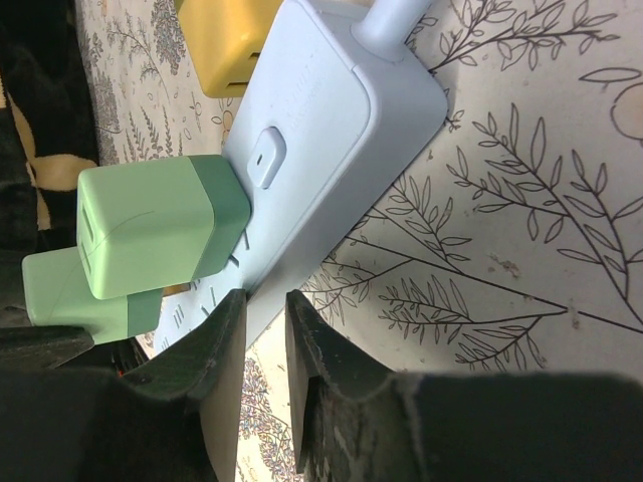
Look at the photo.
| the yellow plug ahead of fingertips along the gripper's pointing direction | 5.4 cm |
| the yellow plug horizontal offset from tool tip | left 1.3 cm |
